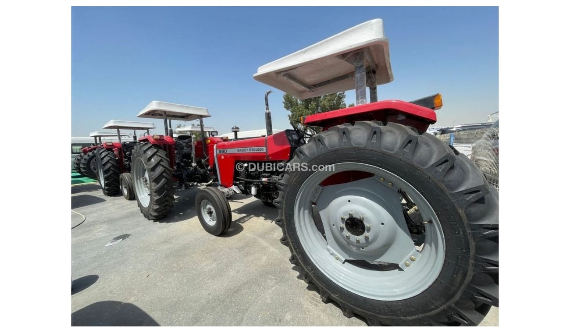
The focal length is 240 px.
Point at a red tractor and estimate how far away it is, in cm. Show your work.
Location: (366, 193)
Edge pixels: (258, 70), (480, 321)
Span in the image = sqrt((480 - 258)**2 + (321 - 70)**2) = 335 px
Real span ~ 220.0 cm
Depth = focal length * real span / span in the image = 240 * 220.0 / 335 = 157.6 cm
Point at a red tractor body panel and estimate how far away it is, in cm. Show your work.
Location: (376, 113)
Edge pixels: (304, 119), (435, 113)
Span in the image = sqrt((435 - 304)**2 + (119 - 113)**2) = 131 px
Real span ~ 90.4 cm
Depth = focal length * real span / span in the image = 240 * 90.4 / 131 = 165.6 cm
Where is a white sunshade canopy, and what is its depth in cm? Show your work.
Location: (330, 63)
Edge pixels: (255, 79), (387, 45)
Span in the image = sqrt((387 - 255)**2 + (79 - 45)**2) = 136 px
Real span ~ 110.8 cm
Depth = focal length * real span / span in the image = 240 * 110.8 / 136 = 195.5 cm
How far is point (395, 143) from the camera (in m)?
1.375
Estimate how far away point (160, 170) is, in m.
3.062
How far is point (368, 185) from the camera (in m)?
1.670
